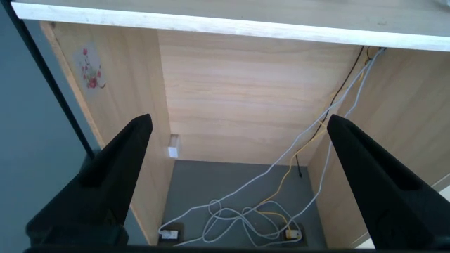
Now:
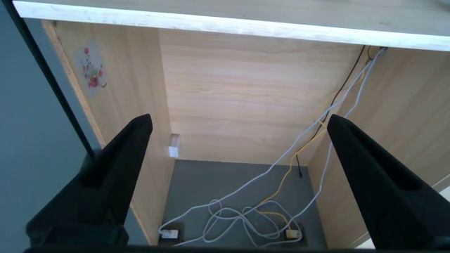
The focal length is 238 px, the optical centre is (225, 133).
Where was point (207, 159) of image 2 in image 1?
[207, 160]
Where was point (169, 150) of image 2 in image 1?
[168, 151]
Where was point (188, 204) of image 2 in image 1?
[187, 205]
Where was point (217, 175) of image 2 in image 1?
[217, 175]
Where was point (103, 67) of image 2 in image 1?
[101, 67]
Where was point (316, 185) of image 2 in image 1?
[316, 185]
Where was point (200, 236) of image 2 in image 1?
[199, 236]
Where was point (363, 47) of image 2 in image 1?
[362, 47]
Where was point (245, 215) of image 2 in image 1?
[245, 215]
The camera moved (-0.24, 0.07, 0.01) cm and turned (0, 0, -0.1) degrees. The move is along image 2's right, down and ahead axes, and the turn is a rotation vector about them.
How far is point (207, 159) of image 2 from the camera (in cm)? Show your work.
Same point in image 1: (207, 160)
Lens distortion: small
Corrected for the turn = (207, 160) rotated by (0, 0, 0.1) degrees = (207, 160)
Disparity in y = 160 - 159 = 1 px, too small to triangulate
Estimated depth ≈ 125.5 cm
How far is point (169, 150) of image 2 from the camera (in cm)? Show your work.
Same point in image 1: (168, 151)
Lens distortion: small
Corrected for the turn = (168, 151) rotated by (0, 0, 0.1) degrees = (168, 151)
Disparity in x = 168 - 169 = -1 px, too small to triangulate
Estimated depth ≈ 106.5 cm
